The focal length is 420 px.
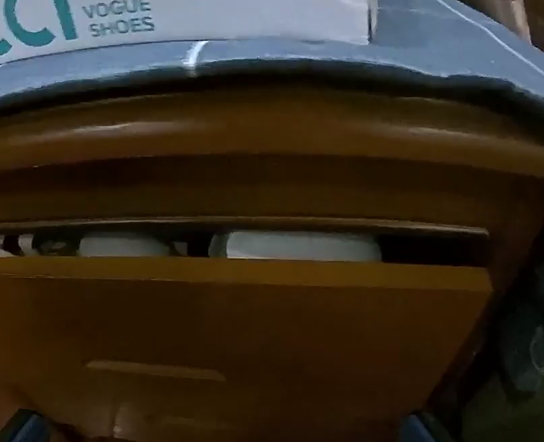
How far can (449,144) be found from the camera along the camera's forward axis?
0.134m

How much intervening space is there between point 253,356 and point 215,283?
70 mm

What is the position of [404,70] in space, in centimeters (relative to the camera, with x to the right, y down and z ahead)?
(3.6, -4.2, 10.5)

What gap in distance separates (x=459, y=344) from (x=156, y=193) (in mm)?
184

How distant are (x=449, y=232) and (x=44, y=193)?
20.9 centimetres

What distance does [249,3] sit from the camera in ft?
0.467

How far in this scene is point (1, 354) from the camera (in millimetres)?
266

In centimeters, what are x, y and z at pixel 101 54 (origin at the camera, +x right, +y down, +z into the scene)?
(-5.8, -6.2, 13.2)

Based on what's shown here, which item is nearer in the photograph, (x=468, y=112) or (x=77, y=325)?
(x=468, y=112)

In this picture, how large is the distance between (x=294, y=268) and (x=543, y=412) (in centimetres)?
24.9

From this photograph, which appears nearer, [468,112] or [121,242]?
[468,112]

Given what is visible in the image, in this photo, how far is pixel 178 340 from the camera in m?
0.229

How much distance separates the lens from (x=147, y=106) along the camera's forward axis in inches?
5.36

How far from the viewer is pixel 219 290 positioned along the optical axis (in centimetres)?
19.4

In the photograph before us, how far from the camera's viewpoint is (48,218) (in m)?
0.207

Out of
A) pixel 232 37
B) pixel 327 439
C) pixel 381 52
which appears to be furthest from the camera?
pixel 327 439

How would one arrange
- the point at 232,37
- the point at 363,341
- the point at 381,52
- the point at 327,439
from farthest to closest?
the point at 327,439 → the point at 363,341 → the point at 232,37 → the point at 381,52

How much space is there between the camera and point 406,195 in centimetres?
18.8

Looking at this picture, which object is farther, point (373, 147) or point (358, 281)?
point (358, 281)

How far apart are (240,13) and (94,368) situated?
9.61 inches

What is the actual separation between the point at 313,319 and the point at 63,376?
0.211 metres

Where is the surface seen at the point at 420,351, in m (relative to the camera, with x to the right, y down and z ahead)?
(0.087, 0.072, 0.223)

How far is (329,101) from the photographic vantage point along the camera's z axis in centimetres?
13.4
